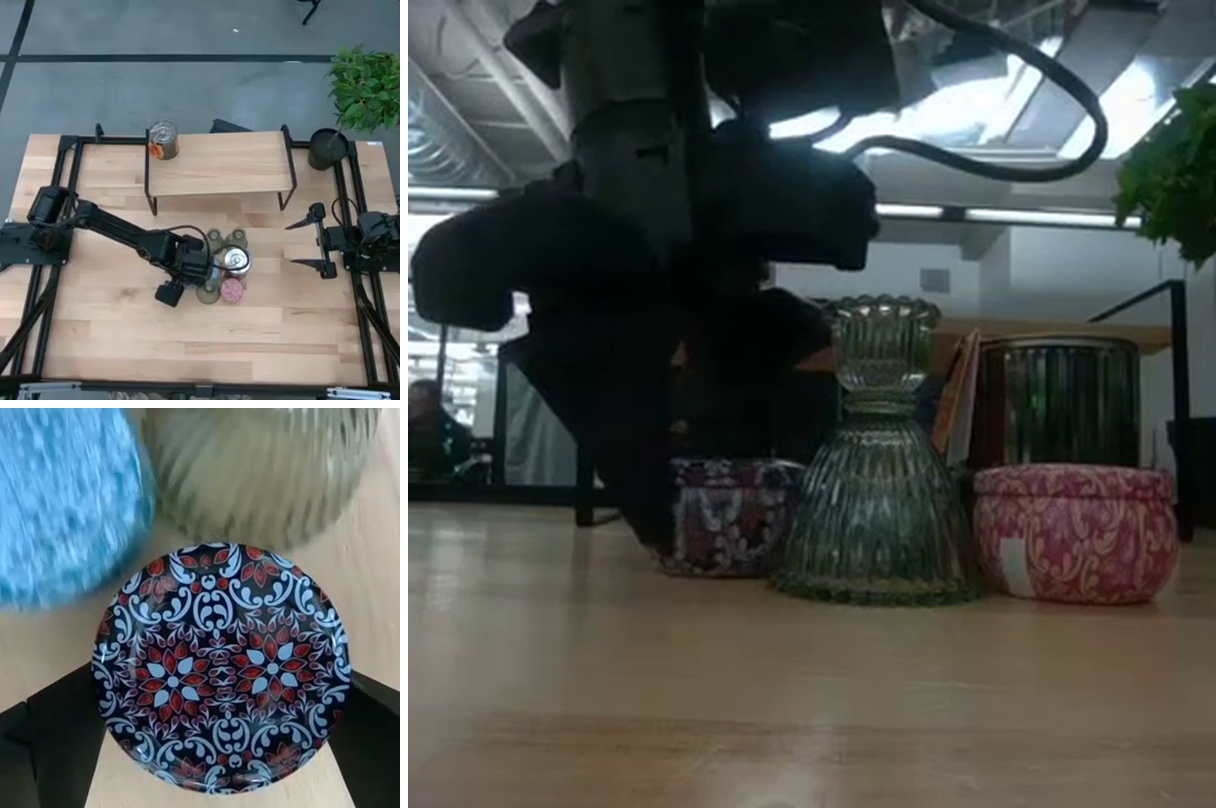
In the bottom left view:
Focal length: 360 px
planar end effector move to the dark patterned holder at (222, 667) - right by 0.0 cm and up by 1.4 cm
L/R of the blue holder at (16, 503) w.r.t. gripper - left
the blue holder at (16, 503) distance to camera - 8.7 cm
depth reading for the dark patterned holder at (222, 667) - 8.4 cm
